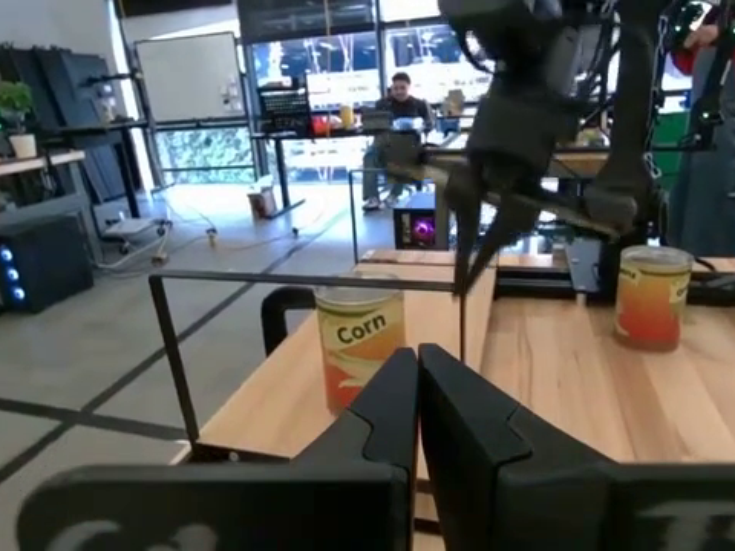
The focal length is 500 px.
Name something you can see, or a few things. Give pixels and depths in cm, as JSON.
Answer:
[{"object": "corn can", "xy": [362, 345], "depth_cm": 36.9}]

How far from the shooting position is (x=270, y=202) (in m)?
4.25

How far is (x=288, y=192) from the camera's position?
14.494 feet

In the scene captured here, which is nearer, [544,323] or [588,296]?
[544,323]

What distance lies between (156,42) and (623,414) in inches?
189.26

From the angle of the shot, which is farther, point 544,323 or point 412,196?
point 412,196

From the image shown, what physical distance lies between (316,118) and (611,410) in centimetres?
377.1

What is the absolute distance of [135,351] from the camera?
92.52 inches

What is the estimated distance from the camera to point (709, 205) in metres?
1.74

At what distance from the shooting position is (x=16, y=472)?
1.60 metres

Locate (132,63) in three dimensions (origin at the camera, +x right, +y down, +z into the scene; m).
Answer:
(-2.074, -1.868, 4.357)

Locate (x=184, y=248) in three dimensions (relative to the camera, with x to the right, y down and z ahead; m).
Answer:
(-1.370, -0.199, 3.705)

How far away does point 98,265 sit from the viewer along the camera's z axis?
3371mm

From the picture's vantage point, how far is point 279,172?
167.31 inches

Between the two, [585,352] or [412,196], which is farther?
[412,196]

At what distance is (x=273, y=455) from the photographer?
1.157 feet

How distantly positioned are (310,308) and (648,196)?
1.412ft

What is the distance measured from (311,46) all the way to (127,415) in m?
3.32
